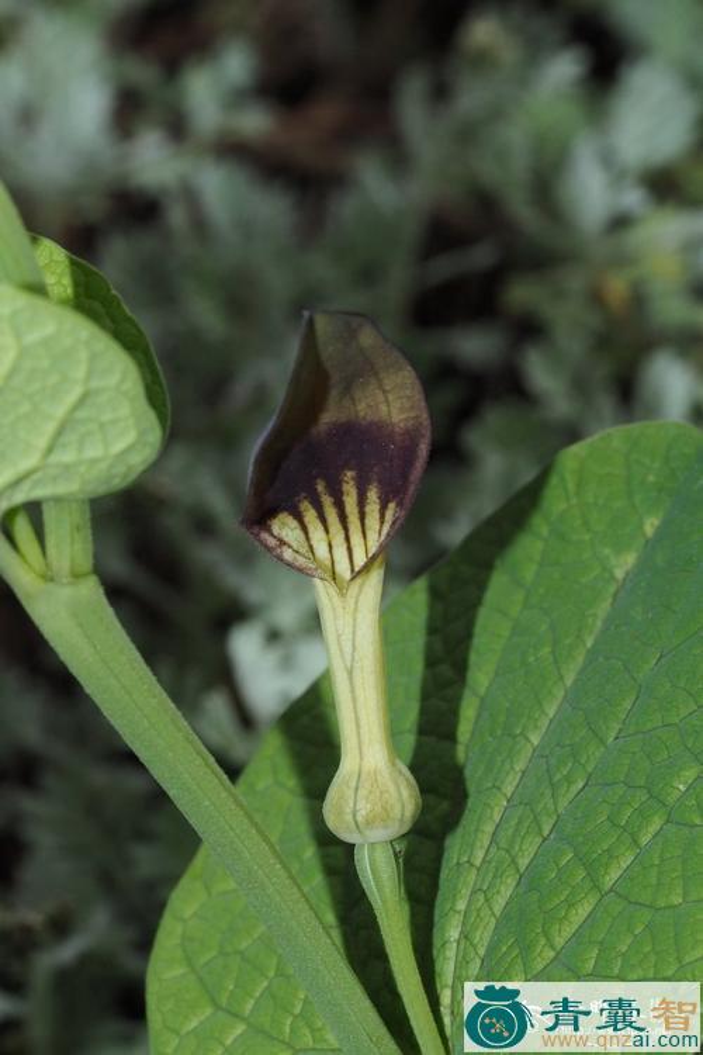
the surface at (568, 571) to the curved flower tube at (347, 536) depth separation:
4cm
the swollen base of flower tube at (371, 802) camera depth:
17cm
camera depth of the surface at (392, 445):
17cm
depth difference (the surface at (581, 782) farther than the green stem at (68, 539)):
3cm
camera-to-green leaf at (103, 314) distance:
18cm
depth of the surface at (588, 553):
21cm
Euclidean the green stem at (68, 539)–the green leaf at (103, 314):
2cm
